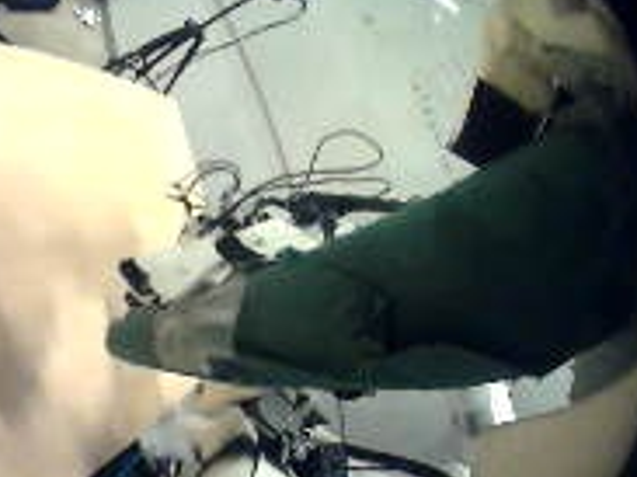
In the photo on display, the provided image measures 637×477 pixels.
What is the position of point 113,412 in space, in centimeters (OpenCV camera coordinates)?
(-29.4, 29.1, 27.1)

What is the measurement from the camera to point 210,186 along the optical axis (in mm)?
1118

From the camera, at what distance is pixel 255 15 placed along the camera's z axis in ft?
3.24

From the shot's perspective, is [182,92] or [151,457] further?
[182,92]

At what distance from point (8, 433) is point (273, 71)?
4.408 ft

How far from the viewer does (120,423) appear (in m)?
0.28

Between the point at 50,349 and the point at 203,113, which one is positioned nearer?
the point at 50,349

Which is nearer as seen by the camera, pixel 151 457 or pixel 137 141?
pixel 151 457

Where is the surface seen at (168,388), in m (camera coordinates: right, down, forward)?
(-0.270, 0.308, 0.411)

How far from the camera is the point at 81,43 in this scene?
3.024ft

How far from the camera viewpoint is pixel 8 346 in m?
0.14

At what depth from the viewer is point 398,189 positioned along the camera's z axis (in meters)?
1.03

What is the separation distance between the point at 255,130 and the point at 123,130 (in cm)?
69.2

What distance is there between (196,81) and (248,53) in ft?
0.96

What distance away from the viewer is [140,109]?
0.50 metres

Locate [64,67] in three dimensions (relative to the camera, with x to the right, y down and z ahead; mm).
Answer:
(-443, -362, 281)

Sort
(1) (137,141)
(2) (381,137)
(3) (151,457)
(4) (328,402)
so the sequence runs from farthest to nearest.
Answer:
(4) (328,402)
(2) (381,137)
(1) (137,141)
(3) (151,457)

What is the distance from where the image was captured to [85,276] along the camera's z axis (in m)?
0.28

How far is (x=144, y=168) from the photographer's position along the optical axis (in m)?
0.48

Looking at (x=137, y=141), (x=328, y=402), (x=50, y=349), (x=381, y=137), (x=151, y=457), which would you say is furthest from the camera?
(x=328, y=402)

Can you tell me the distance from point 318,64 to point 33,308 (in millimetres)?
1195

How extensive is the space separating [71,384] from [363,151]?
1122 mm

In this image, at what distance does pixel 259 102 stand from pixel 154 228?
0.81m
